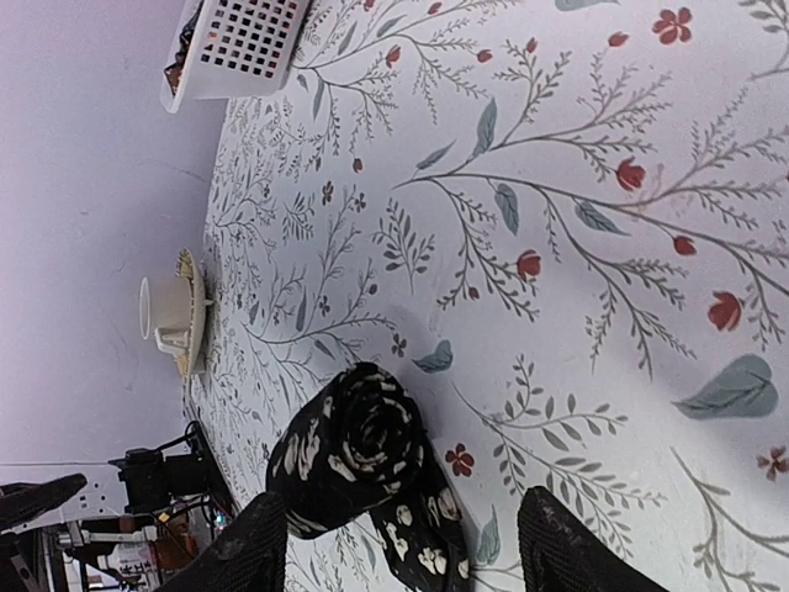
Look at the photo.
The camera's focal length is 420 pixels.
What planar nudge makes the fingers point straight at the white basket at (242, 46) in cm?
Left: 13.8cm / up: 15.3cm
Ignoring left-right and up-down, how far ahead of the fingers along the approach axis is the white basket in cm?
31.7cm
